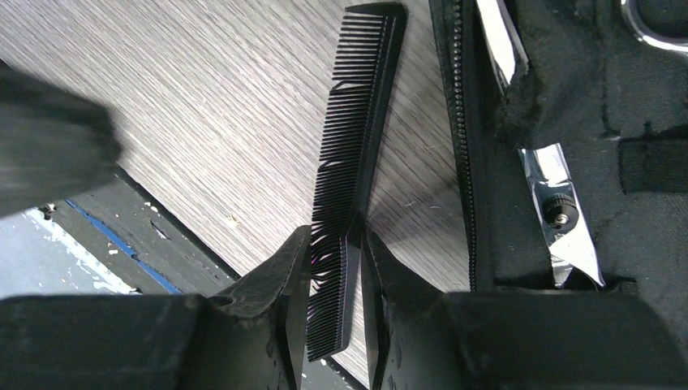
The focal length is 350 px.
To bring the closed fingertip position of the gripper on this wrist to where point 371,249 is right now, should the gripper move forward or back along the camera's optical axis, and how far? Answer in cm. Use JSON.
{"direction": "back", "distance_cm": 3.3}

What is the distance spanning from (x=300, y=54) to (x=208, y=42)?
4.0 centimetres

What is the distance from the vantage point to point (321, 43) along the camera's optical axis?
11.5 centimetres

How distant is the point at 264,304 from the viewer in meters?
0.07

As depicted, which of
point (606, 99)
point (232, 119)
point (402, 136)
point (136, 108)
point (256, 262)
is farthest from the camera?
point (256, 262)

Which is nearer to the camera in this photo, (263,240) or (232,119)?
(232,119)

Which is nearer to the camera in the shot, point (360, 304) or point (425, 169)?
point (425, 169)

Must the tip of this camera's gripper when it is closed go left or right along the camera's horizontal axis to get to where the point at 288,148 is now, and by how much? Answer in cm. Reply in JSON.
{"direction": "left", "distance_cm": 2.0}

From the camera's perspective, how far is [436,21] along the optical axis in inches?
3.66

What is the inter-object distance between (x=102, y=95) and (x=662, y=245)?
9.14 inches

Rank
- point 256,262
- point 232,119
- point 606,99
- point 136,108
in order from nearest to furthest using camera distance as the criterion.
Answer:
point 606,99
point 232,119
point 136,108
point 256,262

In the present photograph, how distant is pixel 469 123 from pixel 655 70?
4.2 centimetres

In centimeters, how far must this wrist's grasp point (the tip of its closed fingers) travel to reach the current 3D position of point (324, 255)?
1.1

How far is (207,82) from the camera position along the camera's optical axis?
0.14m

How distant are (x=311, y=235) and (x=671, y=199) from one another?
0.11 metres

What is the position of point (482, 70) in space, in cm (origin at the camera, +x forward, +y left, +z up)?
(9.4, -3.7, 3.4)

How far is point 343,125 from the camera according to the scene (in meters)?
0.12

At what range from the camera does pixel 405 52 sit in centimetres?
10.7

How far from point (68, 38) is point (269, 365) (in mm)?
182

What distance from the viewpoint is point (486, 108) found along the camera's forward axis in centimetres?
9.8

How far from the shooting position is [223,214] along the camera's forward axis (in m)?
0.18

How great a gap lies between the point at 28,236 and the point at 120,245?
12.6 centimetres

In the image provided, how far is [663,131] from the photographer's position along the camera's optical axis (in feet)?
0.28

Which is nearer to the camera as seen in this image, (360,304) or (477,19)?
(477,19)

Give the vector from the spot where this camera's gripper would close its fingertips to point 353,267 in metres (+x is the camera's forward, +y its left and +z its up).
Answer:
(0.008, -0.006, -0.015)

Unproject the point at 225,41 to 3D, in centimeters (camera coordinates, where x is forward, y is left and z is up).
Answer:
(12.9, 4.5, 5.7)

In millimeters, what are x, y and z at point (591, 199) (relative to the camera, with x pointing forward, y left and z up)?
(100, -71, -1)
